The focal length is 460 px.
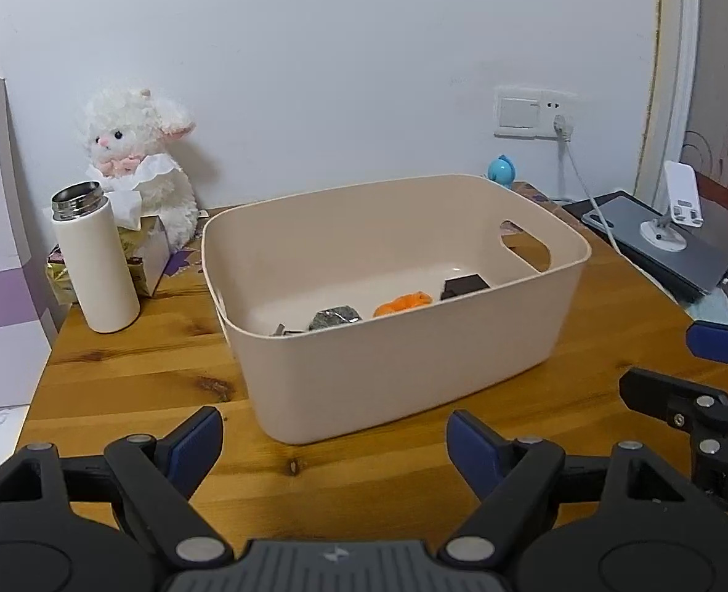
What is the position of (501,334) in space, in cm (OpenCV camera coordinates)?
(10.1, 2.7, 32.4)

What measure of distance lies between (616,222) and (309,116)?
0.57 m

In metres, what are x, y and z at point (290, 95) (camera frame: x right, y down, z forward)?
(-0.107, -0.301, 0.635)

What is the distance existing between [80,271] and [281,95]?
0.40 metres

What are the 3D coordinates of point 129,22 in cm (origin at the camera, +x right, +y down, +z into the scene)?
(-32.5, -39.2, 50.4)

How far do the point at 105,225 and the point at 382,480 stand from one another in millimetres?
341

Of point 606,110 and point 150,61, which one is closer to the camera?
point 150,61

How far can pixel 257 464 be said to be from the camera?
31.8cm

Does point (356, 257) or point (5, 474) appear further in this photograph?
point (356, 257)

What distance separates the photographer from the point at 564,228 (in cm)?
38.0

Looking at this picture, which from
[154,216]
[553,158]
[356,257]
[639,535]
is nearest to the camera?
[639,535]

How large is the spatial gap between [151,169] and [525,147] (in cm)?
63.1

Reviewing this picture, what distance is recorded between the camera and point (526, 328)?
337mm

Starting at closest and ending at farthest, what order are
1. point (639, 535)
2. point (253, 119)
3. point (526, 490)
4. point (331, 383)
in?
point (639, 535) < point (526, 490) < point (331, 383) < point (253, 119)

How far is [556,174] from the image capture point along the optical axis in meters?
0.82

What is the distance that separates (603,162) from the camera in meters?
0.84

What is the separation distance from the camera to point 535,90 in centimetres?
71.8

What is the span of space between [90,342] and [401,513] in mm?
360

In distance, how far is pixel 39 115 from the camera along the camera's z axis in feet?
1.74

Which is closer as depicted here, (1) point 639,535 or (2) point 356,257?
(1) point 639,535

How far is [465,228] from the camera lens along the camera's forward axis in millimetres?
497

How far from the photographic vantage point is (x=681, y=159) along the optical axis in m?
0.80

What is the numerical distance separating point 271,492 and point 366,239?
0.887 feet
